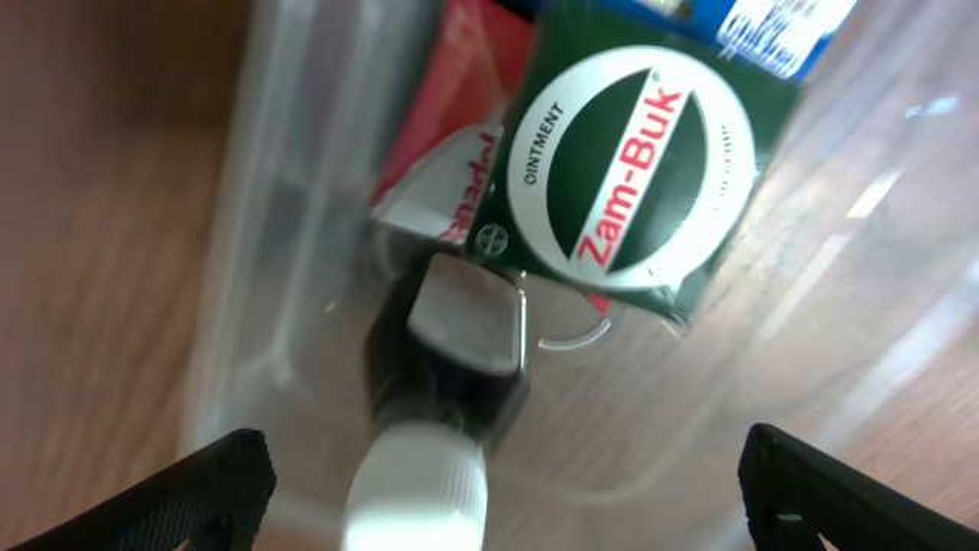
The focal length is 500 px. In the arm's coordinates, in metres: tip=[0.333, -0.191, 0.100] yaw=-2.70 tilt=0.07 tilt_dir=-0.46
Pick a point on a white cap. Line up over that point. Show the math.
White cap: pixel (416, 478)
Going straight down, the gripper lands at: (495, 343)
Offset right in the picture ≈ -0.014 m
Offset up in the picture ≈ -0.009 m
Picture right, in the arm's axes = (cos(yaw), sin(yaw)) = (cos(-2.70), sin(-2.70)) = (-0.904, -0.427)
Picture up, in the arm's axes = (-sin(yaw), cos(yaw)) = (0.427, -0.904)
Move = offset right · picture right + offset up · picture up = -0.014 · (-0.904, -0.427) + (-0.009) · (0.427, -0.904) = (0.009, 0.014) m
New position = tip + move = (0.333, -0.191) + (0.009, 0.014) = (0.342, -0.177) m
Length of the move = √(0.009² + 0.014²) = 0.017 m
Lined up already (within 0.02 m)? 0.017 < 0.02, so yes
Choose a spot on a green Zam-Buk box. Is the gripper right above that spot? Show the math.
Green Zam-Buk box: pixel (635, 169)
Going straight down, the gripper lands at: (495, 343)
Offset right in the picture ≈ 0.031 m
Offset up in the picture ≈ 0.046 m
Picture right, in the arm's axes = (cos(yaw), sin(yaw)) = (cos(-2.70), sin(-2.70)) = (-0.904, -0.427)
Picture up, in the arm's axes = (-sin(yaw), cos(yaw)) = (0.427, -0.904)
Move = offset right · picture right + offset up · picture up = 0.031 · (-0.904, -0.427) + 0.046 · (0.427, -0.904) = (-0.008, -0.055) m
New position = tip + move = (0.333, -0.191) + (-0.008, -0.055) = (0.325, -0.246) m
Length of the move = √((-0.008)² + (-0.055)²) = 0.056 m
Lined up (within 0.02 m)? 0.056 ≥ 0.02, so no
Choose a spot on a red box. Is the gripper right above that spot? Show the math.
Red box: pixel (444, 175)
Going straight down, the gripper lands at: (495, 343)
Offset right in the picture ≈ -0.016 m
Offset up in the picture ≈ 0.039 m
Picture right, in the arm's axes = (cos(yaw), sin(yaw)) = (cos(-2.70), sin(-2.70)) = (-0.904, -0.427)
Picture up, in the arm's axes = (-sin(yaw), cos(yaw)) = (0.427, -0.904)
Move = offset right · picture right + offset up · picture up = -0.016 · (-0.904, -0.427) + 0.039 · (0.427, -0.904) = (0.031, -0.028) m
New position = tip + move = (0.333, -0.191) + (0.031, -0.028) = (0.364, -0.219) m
Length of the move = √(0.031² + (-0.028)²) = 0.042 m
Lined up (within 0.02 m)? 0.042 ≥ 0.02, so no
